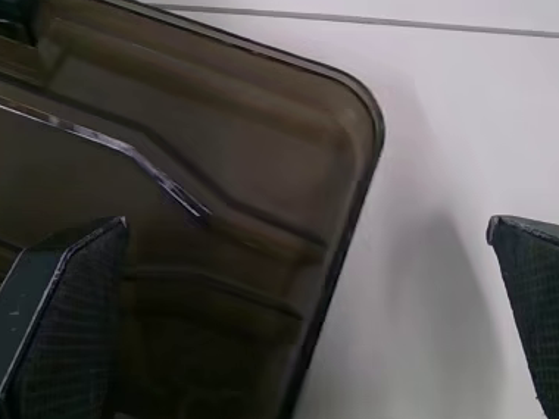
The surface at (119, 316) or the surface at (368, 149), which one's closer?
The surface at (119, 316)
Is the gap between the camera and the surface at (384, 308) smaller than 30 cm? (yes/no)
Yes
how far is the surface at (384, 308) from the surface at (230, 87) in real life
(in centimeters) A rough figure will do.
5 cm
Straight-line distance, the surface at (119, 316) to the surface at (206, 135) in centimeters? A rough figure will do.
4 cm
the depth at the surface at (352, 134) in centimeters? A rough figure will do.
11 cm
